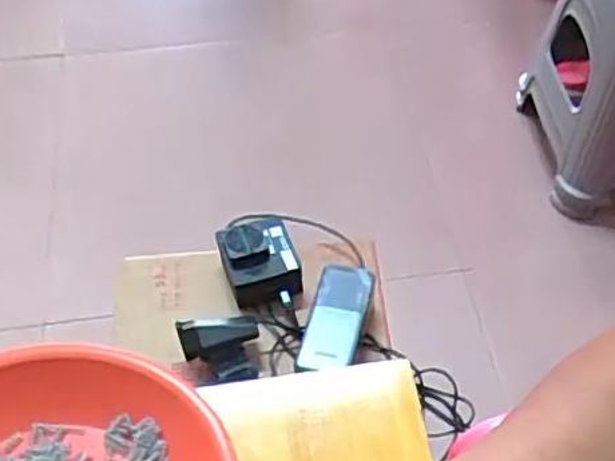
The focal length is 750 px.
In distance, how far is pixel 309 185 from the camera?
179.7cm

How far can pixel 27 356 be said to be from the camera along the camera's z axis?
409mm

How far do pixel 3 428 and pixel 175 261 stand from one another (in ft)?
1.396

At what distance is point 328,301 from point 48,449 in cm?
36.9

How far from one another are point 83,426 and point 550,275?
898mm

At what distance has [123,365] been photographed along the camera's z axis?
40.8cm

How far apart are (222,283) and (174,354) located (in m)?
0.094

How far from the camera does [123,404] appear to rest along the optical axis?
1.322ft

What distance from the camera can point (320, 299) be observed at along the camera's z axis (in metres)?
0.730

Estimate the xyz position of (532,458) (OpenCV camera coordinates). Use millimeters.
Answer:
(99, 101, 311)

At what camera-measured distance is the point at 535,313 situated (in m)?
1.158

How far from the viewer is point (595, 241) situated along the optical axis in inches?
44.75

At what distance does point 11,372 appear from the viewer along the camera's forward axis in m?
0.408

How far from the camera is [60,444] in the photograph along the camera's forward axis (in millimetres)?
399

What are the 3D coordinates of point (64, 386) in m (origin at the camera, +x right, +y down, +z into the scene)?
(-0.129, 0.085, 0.407)

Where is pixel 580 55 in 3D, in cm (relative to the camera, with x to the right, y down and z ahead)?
(44.6, -28.1, 122.0)
